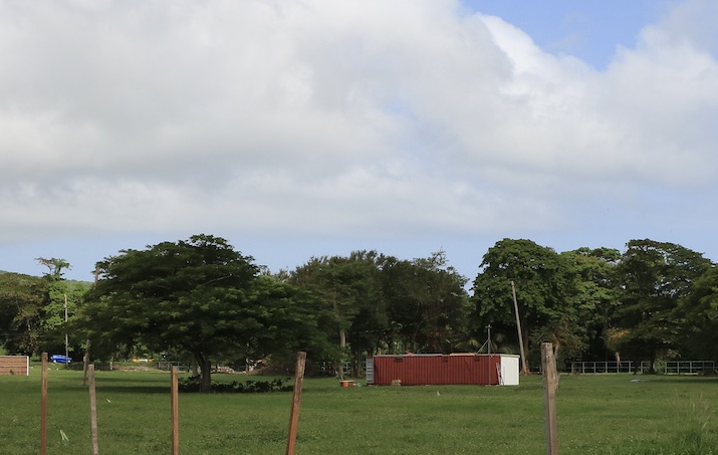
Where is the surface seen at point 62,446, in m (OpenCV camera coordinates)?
(-6.42, 4.75, 26.61)

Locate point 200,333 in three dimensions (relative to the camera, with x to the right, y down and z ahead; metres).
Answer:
(-7.80, 5.25, 60.76)

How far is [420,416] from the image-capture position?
127 ft

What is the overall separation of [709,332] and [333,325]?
2330 cm

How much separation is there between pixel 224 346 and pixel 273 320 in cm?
272

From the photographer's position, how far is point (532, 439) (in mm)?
27801

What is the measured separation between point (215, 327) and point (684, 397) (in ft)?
72.8

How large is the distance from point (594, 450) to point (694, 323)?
186 feet

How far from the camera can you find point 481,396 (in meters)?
57.1

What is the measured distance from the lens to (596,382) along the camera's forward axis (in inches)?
3043

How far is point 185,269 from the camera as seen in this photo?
2500 inches

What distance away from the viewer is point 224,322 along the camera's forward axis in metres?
59.7

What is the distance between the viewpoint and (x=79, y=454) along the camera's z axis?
24.3 meters

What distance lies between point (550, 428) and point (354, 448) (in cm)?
1717

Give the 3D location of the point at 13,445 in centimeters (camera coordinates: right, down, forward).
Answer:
(-731, 462, 2597)

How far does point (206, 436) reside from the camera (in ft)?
97.3

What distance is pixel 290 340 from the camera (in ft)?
204
